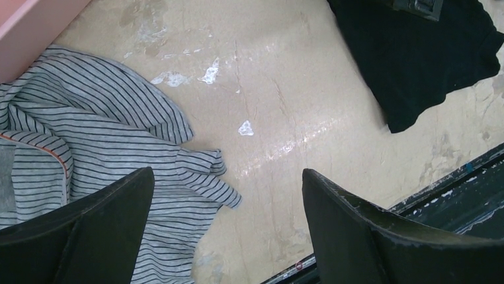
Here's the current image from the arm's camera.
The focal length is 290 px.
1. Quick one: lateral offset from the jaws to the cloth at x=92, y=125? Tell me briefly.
Should be 127 mm left.
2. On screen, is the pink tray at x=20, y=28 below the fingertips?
No.
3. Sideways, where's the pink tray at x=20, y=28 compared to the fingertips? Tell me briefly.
Maybe 140 mm left.
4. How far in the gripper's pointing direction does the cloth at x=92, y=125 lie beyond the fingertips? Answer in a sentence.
I'd say 91 mm.
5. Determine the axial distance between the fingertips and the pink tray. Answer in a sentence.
It's 93 mm.
